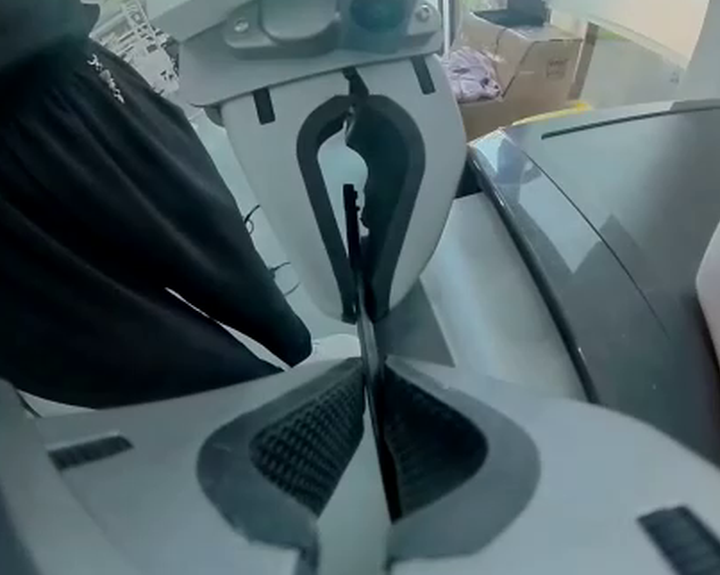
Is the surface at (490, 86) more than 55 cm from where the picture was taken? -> Yes
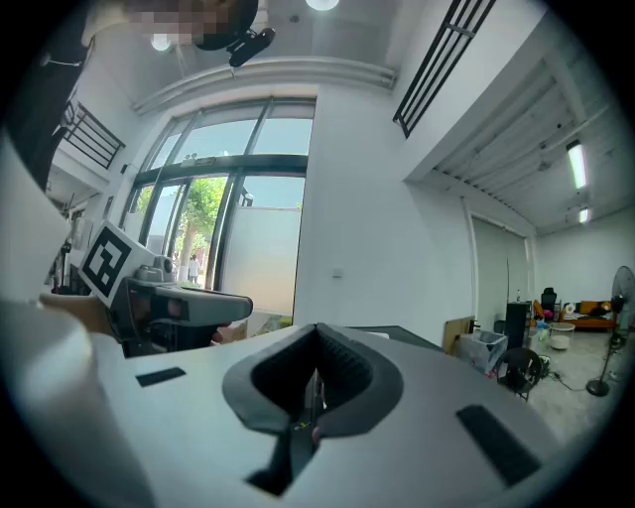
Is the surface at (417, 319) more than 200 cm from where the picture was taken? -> No
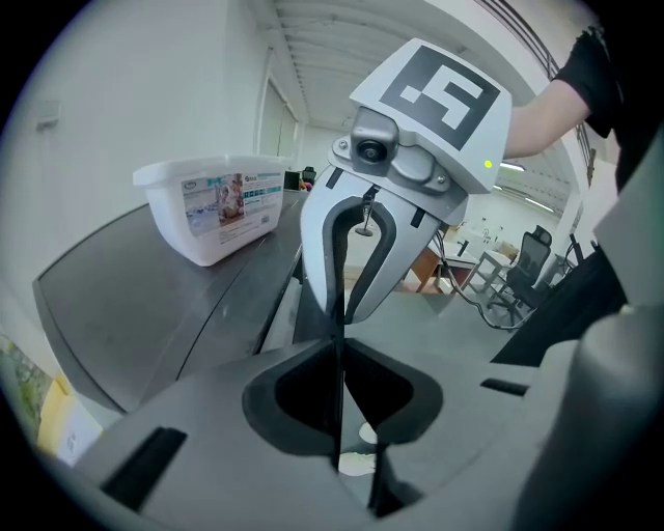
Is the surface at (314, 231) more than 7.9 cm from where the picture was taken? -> Yes
